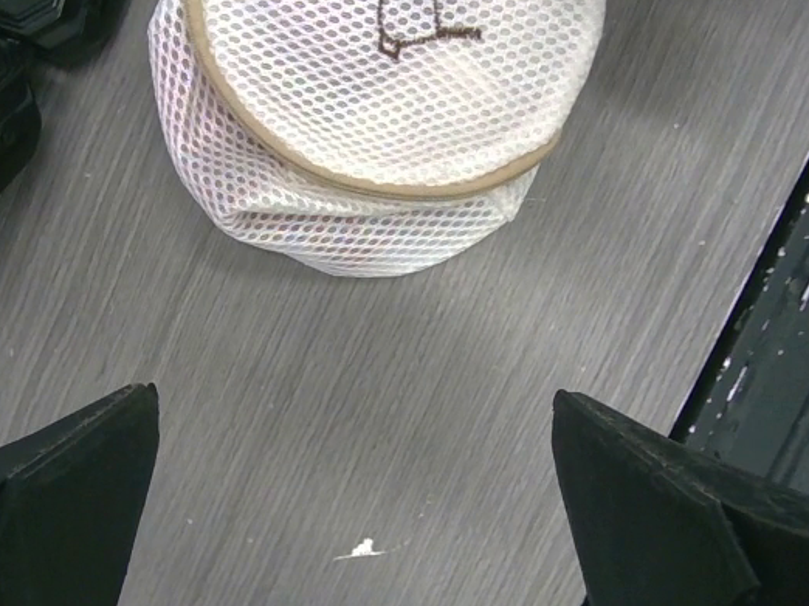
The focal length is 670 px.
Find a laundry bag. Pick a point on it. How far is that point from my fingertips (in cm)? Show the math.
Where the fingertips would meet: at (352, 399), depth: about 14.9 cm
Laundry bag: at (371, 65), depth: about 25.0 cm
Forward = object depth - fingertip depth = 25.0 - 14.9 = 10.1 cm
Right of the fingertips: about 0.5 cm
Down from the fingertips: about -11.2 cm
Total distance = sqrt(forward^2 + right^2 + down^2) = sqrt(10.1^2 + 0.5^2 + (-11.2)^2) = 15.1 cm
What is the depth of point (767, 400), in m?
0.29
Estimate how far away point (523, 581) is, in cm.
30.5
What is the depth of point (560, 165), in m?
0.30
